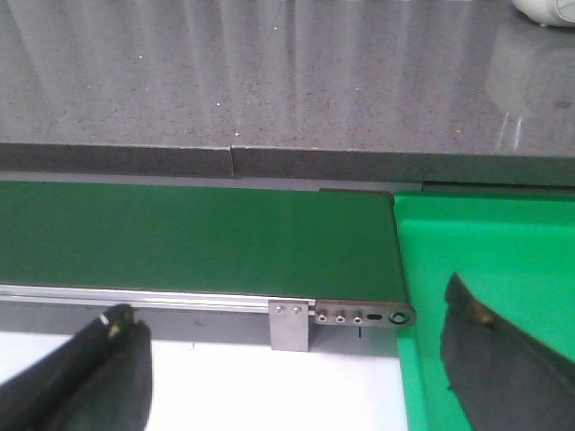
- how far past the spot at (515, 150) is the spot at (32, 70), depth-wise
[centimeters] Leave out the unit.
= 20.6
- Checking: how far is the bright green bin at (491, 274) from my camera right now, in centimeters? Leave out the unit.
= 49.3
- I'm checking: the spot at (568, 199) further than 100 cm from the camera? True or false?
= false
